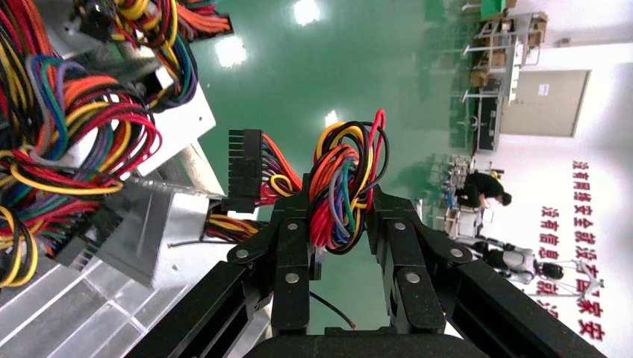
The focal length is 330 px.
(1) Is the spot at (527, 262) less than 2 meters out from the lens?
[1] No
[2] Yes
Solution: [1]
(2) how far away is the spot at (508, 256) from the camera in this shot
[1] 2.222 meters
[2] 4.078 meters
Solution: [2]
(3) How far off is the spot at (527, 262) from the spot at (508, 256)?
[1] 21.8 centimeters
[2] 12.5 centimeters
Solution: [1]
